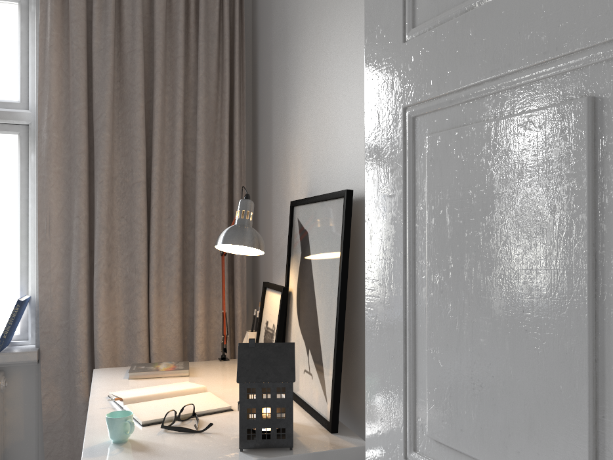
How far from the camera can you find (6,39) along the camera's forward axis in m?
2.50

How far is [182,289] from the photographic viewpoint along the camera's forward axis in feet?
8.13

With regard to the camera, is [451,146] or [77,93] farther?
[77,93]

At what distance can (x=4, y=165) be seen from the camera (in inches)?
98.0

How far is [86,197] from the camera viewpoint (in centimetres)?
235

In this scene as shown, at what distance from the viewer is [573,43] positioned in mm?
700

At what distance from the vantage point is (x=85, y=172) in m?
2.35

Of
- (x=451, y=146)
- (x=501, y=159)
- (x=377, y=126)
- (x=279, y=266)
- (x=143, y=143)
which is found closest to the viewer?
(x=501, y=159)

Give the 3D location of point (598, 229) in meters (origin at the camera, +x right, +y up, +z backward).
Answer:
(0.34, 0.00, -0.68)

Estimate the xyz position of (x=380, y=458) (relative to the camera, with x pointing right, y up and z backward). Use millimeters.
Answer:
(135, -418, -1058)

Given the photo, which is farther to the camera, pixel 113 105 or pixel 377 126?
pixel 113 105

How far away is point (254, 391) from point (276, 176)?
1047mm

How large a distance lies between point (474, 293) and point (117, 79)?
6.67 ft

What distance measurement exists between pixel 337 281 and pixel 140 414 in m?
0.64

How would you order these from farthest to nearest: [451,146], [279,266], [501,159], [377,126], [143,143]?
[143,143] > [279,266] > [377,126] > [451,146] > [501,159]

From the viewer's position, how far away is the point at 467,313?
33.8 inches

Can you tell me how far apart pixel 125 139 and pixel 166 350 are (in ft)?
2.92

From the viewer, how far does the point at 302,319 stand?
1752mm

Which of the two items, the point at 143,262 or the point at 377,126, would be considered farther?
the point at 143,262

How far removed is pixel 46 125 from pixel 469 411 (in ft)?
6.76

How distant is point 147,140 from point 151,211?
317mm

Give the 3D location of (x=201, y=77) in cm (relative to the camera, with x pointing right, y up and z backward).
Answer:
(-44, 65, -249)

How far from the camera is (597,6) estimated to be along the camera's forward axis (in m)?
0.67
